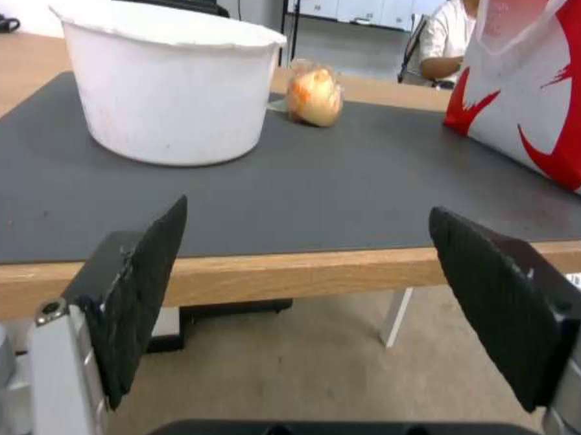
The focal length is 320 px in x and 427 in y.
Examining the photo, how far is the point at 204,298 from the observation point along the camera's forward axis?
0.791 ft

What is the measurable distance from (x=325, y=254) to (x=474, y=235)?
161mm

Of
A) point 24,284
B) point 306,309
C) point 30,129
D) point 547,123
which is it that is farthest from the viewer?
point 306,309

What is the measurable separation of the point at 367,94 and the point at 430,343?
964 millimetres

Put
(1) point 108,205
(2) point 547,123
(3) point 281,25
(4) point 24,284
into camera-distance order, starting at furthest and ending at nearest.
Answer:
(3) point 281,25
(2) point 547,123
(1) point 108,205
(4) point 24,284

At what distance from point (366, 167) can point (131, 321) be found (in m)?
0.35

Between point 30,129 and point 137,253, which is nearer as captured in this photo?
point 137,253

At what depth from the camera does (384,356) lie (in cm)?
124.7

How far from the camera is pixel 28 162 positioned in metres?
0.28

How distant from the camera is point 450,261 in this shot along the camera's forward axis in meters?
0.12

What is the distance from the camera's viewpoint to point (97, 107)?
28.7cm

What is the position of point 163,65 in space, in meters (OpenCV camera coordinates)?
(-0.107, -0.096, 0.260)

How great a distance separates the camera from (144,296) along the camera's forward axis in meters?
0.10

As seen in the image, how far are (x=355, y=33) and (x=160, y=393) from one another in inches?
117.02

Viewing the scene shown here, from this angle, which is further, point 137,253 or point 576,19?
point 576,19

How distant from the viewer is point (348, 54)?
3.18 m

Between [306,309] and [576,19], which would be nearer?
[576,19]

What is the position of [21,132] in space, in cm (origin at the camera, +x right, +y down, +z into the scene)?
(-28.1, -6.7, 31.6)

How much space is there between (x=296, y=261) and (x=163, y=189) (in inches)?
5.25

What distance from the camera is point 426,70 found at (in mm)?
2018

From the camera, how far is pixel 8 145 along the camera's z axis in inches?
11.63

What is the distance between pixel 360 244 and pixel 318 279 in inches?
1.79

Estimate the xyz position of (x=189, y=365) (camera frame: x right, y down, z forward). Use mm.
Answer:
(-350, 383, 1073)
